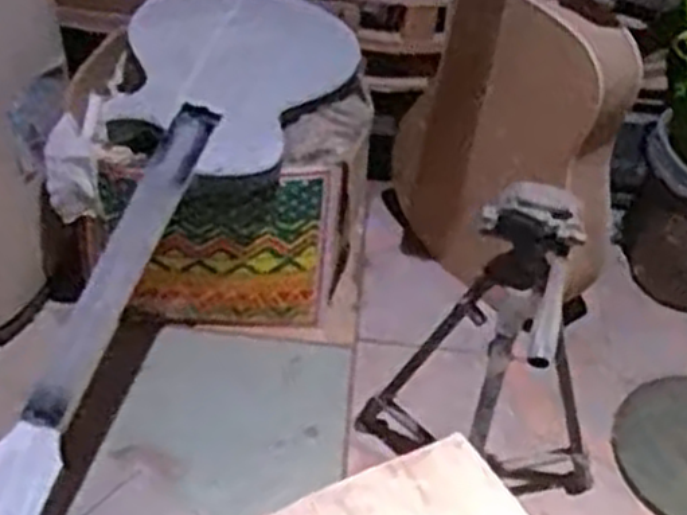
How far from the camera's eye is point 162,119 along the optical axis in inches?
55.21

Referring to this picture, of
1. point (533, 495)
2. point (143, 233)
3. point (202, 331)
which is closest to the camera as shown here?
point (143, 233)

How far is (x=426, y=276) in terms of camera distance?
5.180 feet

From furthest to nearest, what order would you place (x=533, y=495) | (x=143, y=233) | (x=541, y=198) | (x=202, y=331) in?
(x=202, y=331) > (x=533, y=495) > (x=143, y=233) > (x=541, y=198)

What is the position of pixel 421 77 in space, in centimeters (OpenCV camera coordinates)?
(12.6, -29.0, 164.6)

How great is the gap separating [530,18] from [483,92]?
0.188 m

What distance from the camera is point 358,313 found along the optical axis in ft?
5.216

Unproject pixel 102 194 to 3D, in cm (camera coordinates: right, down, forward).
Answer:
(-31.3, -8.3, 137.6)

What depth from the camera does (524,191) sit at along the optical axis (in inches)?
39.93

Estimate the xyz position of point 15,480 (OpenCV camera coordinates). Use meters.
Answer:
(-0.313, 0.214, 1.014)

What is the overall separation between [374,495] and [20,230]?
768mm

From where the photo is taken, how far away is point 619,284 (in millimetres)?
1636

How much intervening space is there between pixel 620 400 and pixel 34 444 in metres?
0.889

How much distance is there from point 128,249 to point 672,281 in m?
0.878

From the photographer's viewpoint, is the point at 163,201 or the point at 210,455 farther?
the point at 210,455

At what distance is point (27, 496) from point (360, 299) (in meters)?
0.693

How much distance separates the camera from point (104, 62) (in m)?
1.511

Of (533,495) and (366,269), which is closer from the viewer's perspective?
(533,495)

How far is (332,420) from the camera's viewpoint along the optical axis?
1.449 metres

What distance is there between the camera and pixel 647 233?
1625 millimetres

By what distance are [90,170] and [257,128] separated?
8.80 inches

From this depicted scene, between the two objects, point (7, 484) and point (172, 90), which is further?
point (172, 90)

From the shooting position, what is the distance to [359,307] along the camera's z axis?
1596mm
